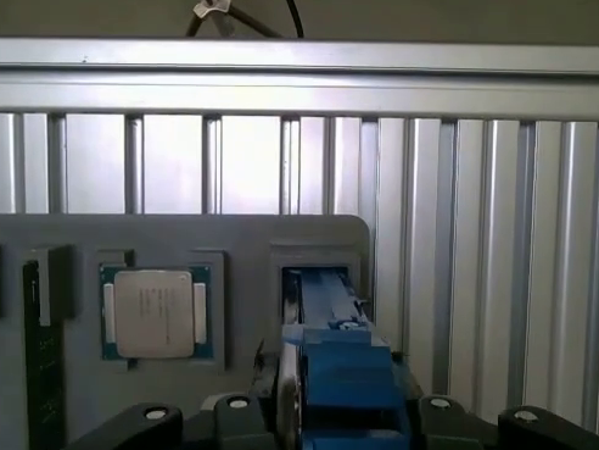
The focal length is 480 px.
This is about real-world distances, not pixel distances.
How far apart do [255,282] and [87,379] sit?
97 mm

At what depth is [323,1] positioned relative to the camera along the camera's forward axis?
1024 mm

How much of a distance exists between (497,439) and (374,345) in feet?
0.114

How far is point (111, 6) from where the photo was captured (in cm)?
101.7

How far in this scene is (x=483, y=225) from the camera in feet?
0.821

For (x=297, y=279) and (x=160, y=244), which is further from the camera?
(x=160, y=244)

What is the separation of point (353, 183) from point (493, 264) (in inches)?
3.30

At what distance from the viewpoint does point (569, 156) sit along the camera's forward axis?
250mm

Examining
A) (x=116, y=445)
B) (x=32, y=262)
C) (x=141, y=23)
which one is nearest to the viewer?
(x=116, y=445)

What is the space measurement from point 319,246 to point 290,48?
0.101 m

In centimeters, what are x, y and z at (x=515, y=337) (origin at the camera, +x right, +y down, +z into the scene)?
(11.3, 5.9, 25.2)

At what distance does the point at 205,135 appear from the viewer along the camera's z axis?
0.245 m

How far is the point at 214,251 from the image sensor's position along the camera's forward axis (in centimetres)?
23.5

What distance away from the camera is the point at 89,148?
0.242 metres

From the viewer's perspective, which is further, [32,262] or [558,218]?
[558,218]

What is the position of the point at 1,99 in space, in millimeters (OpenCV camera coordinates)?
(-151, -63, 240)

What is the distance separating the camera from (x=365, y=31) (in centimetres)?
102.9

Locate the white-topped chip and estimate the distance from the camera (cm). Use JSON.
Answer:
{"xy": [154, 314], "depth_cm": 22.5}

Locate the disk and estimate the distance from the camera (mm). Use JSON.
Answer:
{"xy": [332, 346], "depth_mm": 124}
